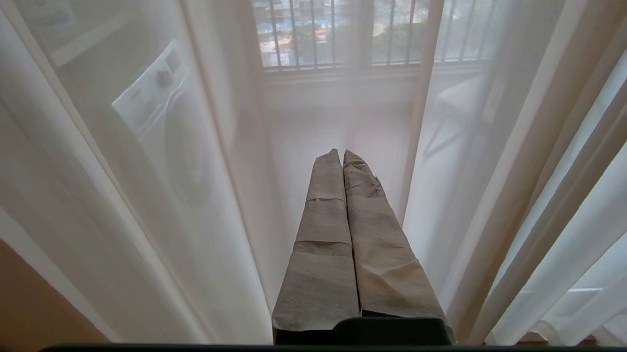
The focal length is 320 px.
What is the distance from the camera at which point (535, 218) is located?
529 millimetres

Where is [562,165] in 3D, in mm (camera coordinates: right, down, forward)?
(359, -22, 462)

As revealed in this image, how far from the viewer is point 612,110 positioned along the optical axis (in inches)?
15.70

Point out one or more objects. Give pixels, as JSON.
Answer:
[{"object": "washing machine", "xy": [161, 121]}]

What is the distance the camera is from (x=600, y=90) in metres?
0.389

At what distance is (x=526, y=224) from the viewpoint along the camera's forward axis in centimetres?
54.3

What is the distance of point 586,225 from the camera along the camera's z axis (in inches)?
22.13

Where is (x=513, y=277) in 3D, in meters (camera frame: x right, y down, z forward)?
(0.394, 0.194, 0.636)

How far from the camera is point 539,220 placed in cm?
52.6

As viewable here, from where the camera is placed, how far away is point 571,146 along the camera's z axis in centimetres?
44.2

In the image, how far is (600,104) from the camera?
399mm
